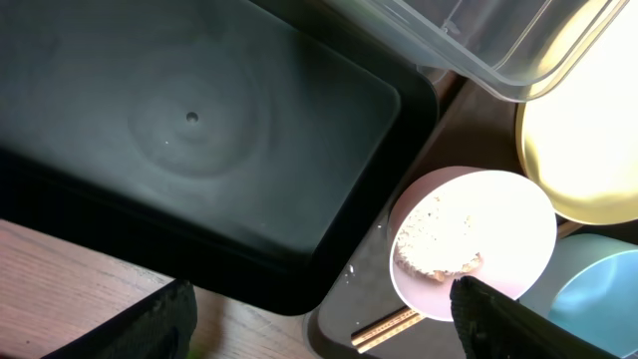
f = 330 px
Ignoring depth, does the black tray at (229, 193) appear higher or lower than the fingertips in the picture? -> higher
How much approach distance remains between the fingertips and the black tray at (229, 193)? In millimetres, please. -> 139
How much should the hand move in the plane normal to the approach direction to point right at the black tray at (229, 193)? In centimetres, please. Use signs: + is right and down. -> -6.7, +4.2
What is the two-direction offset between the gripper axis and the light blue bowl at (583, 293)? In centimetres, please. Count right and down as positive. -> +25.4, +16.3
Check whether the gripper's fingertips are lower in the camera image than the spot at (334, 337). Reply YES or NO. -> NO
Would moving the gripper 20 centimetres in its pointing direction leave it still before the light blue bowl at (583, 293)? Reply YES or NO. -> NO
